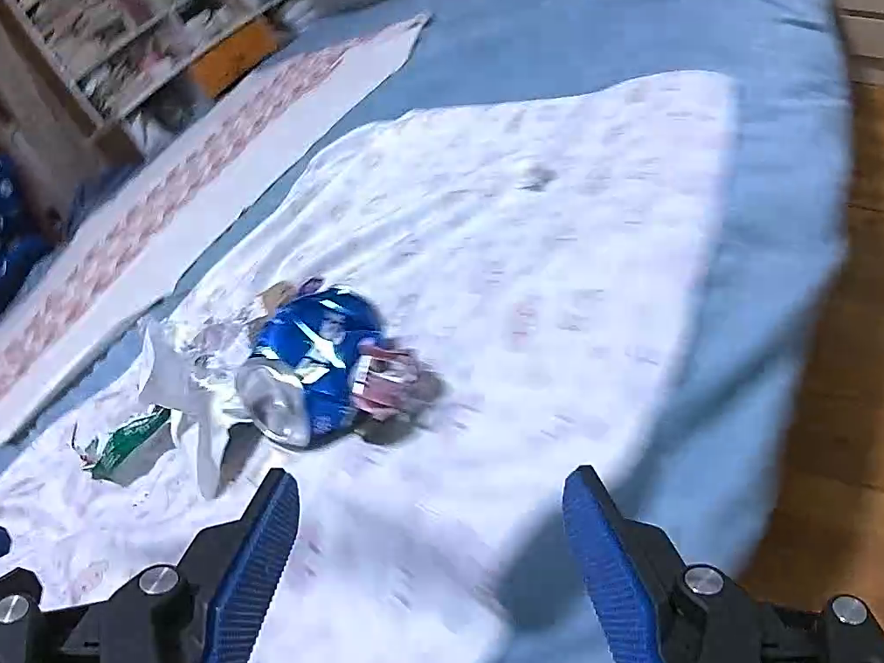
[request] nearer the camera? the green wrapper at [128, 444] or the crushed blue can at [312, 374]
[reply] The crushed blue can.
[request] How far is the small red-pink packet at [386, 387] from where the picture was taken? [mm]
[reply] 293 mm.
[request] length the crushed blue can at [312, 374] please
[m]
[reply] 0.108 m.
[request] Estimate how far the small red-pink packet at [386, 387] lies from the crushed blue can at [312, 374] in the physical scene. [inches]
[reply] 1.9 in.
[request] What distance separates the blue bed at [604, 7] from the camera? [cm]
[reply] 67.1 cm.
